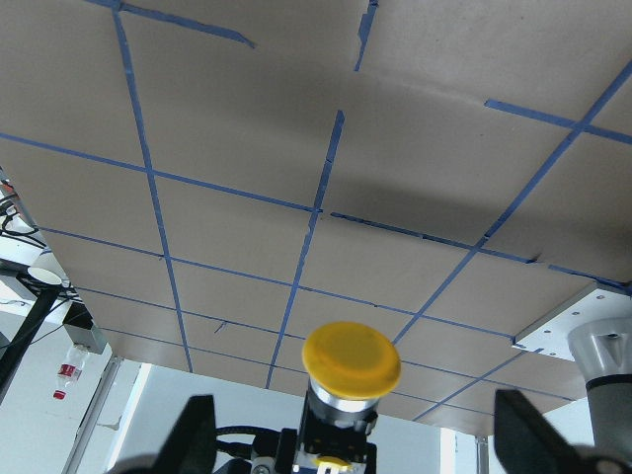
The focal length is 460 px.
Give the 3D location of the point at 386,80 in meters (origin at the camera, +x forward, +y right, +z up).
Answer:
(0.464, 0.069, 0.158)

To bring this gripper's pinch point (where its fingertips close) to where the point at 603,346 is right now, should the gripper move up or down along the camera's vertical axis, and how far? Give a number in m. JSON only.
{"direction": "down", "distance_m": 0.122}

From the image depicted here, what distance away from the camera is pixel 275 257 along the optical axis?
780 mm

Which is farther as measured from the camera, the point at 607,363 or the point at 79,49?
the point at 607,363

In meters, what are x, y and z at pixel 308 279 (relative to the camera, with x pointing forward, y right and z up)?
(0.827, -0.017, -0.077)

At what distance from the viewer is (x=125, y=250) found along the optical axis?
0.84 meters

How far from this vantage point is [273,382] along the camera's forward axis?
1.37m

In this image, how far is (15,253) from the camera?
108.3 cm

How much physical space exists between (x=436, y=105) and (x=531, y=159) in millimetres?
133

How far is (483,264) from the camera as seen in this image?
69.9 centimetres

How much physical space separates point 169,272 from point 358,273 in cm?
37.4

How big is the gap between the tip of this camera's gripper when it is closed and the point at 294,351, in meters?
1.00

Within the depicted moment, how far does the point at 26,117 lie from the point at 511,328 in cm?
84.9

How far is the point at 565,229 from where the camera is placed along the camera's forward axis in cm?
60.5

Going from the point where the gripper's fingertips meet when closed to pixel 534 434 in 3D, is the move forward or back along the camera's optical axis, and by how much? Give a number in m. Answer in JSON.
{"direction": "back", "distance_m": 0.042}

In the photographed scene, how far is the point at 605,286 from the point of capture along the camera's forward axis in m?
0.69

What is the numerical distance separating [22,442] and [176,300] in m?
1.66

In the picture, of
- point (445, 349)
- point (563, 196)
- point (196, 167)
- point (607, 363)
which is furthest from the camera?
point (445, 349)

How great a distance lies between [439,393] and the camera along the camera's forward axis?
1.22 m

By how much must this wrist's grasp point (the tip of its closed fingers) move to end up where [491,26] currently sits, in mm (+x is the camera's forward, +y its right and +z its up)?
(242, 140, 243)

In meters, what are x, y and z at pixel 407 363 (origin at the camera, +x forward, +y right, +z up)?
(1.084, 0.211, -0.300)

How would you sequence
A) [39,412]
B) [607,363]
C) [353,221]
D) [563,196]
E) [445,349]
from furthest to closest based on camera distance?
1. [39,412]
2. [445,349]
3. [607,363]
4. [353,221]
5. [563,196]

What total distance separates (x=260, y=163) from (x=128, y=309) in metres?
0.67

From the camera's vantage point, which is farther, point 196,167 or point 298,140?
point 196,167

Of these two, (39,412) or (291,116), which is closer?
(291,116)

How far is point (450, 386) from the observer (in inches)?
45.90

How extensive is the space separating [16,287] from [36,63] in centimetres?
89.7
